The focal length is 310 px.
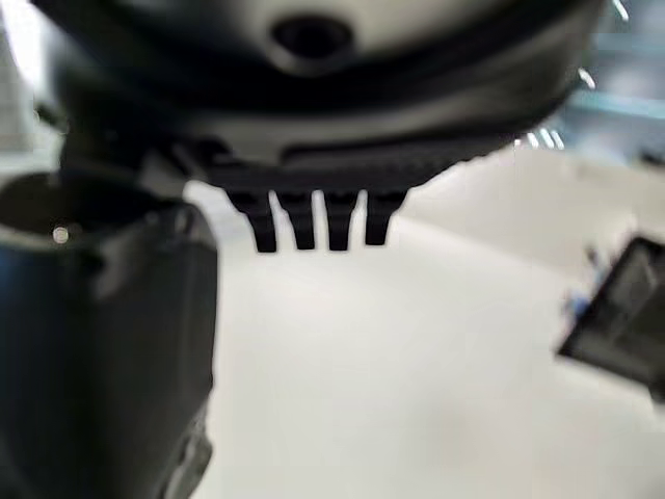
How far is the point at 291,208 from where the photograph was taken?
0.121 meters

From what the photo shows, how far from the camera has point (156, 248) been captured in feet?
0.204

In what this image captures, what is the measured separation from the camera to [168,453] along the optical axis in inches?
2.96

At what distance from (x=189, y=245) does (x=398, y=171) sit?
5.1 cm

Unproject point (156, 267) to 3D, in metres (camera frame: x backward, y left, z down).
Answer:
(-0.063, 0.035, 0.002)

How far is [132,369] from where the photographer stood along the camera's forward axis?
62 millimetres

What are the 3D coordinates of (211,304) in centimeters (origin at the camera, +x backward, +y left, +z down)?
(-8.4, 3.2, 1.2)

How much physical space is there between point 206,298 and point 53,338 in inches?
1.23

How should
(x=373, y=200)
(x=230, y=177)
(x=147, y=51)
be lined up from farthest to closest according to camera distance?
(x=373, y=200) > (x=230, y=177) > (x=147, y=51)

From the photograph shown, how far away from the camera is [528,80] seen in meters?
0.053

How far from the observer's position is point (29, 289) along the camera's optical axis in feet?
0.166

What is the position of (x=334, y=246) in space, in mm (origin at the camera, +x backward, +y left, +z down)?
(-147, -1, -6)

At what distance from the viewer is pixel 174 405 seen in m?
0.076

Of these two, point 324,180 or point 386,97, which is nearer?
point 386,97

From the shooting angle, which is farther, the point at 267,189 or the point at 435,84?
the point at 267,189

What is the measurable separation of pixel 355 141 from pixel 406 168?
0.018 m

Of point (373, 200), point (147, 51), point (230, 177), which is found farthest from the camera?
point (373, 200)

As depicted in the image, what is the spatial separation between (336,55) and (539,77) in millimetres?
35

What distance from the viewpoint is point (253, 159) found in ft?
0.212

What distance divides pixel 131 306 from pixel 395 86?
6.2cm

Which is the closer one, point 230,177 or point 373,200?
point 230,177

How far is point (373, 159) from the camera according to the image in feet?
0.218
